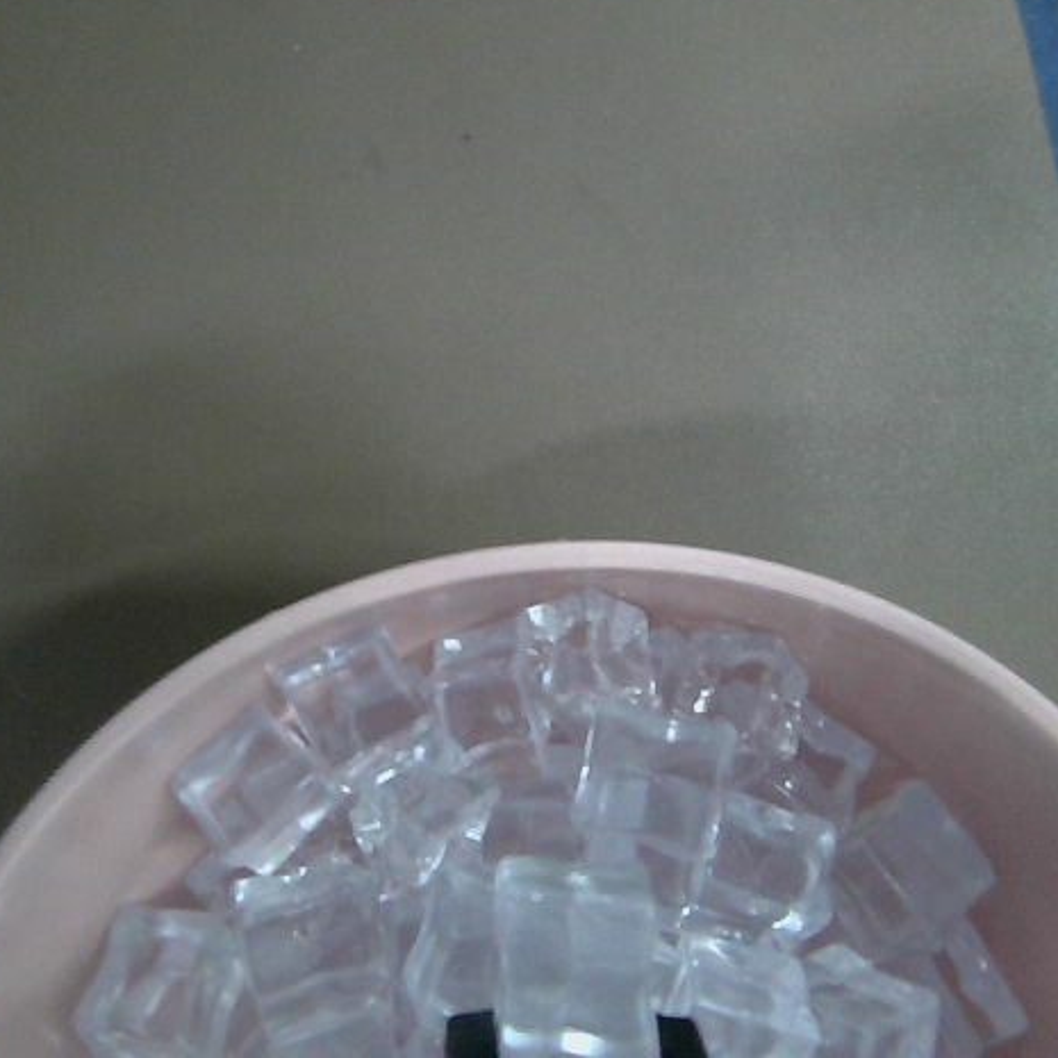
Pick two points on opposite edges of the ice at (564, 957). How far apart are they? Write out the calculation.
Actual size ≈ 2.5 cm
Endpoints: (499, 957), (649, 957)
Size in pixels = 649 − 499 = 150 px
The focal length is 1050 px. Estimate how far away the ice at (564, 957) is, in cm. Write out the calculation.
Distance = focal length × actual size / size in pixels = 1050 × 2.5 / 150 = 17.5 cm
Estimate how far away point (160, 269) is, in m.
0.240
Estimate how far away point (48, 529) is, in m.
0.242
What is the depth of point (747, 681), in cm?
19.4
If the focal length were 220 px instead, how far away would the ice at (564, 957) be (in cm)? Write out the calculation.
Distance = focal length × actual size / size in pixels = 220 × 2.5 / 150 = 3.7 cm
